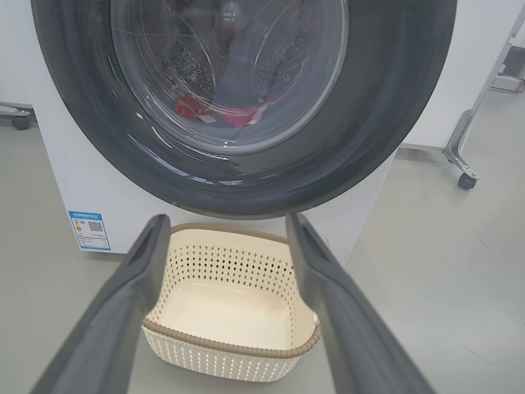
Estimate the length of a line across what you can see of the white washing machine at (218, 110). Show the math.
Physical size ≈ 53.1 cm
Endpoints: (34, 110), (421, 110)
Size in the image = 421 - 34 = 387 px
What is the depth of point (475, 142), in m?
1.39
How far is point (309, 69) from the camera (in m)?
0.42
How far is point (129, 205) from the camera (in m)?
0.56
